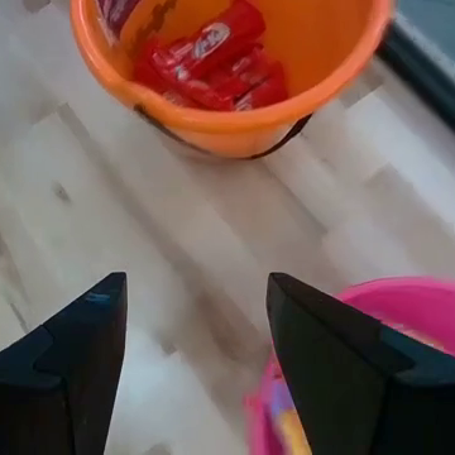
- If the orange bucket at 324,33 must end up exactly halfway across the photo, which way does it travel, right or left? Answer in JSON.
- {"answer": "left"}
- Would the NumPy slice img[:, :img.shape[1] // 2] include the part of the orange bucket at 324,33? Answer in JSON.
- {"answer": "no"}
